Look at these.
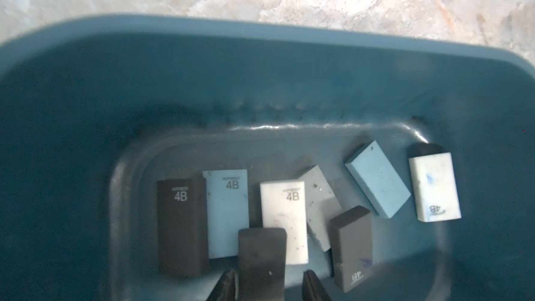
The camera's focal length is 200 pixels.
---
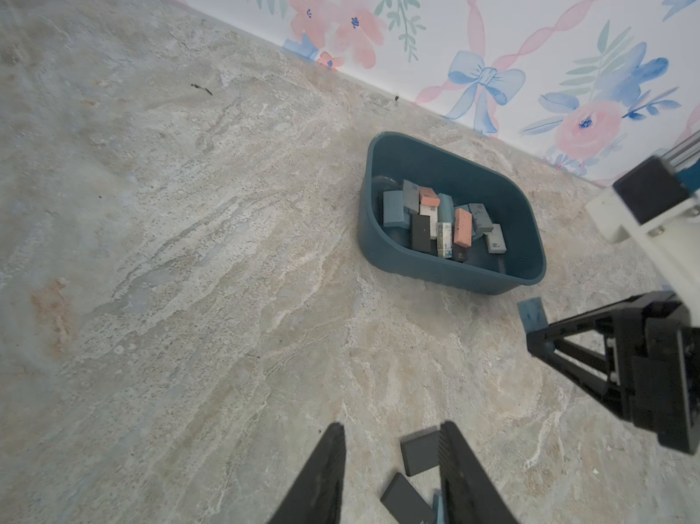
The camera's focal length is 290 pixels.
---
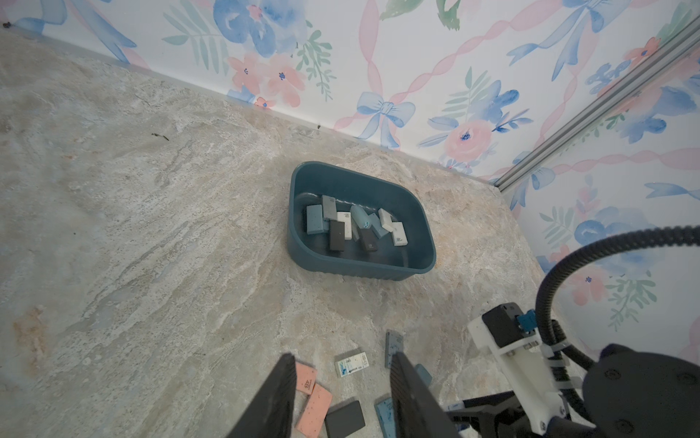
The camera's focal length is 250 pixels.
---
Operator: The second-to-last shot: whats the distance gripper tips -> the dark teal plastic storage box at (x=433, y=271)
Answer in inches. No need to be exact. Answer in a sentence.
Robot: The dark teal plastic storage box at (x=433, y=271) sits 9 inches from the gripper's fingertips.
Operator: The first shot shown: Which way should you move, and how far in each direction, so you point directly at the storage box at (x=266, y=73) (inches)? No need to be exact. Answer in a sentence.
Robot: Getting the TCP in line with the storage box at (x=266, y=73) takes 0 inches to the left and 3 inches up.
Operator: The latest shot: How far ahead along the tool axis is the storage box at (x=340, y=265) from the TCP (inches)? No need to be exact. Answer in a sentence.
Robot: Ignoring sideways offset, the storage box at (x=340, y=265) is ahead of the fingertips along the tool axis by 8 inches.
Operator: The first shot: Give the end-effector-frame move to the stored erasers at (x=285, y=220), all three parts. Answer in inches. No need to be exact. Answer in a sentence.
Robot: Your fingertips get to the stored erasers at (x=285, y=220) if you move the hand 0 inches to the right, 0 inches up and 1 inch forward.
